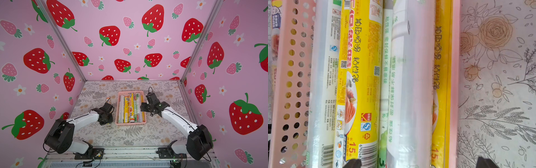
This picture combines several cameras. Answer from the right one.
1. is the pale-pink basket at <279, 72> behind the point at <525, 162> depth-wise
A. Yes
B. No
A
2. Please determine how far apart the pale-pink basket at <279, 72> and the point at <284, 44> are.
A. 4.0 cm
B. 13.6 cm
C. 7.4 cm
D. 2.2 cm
A
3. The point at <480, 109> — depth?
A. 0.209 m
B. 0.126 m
A
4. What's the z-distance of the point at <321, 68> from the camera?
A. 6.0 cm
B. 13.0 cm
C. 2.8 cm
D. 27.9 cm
D
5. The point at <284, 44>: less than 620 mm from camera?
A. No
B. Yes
B
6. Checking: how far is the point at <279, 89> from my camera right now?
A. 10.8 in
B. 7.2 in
A
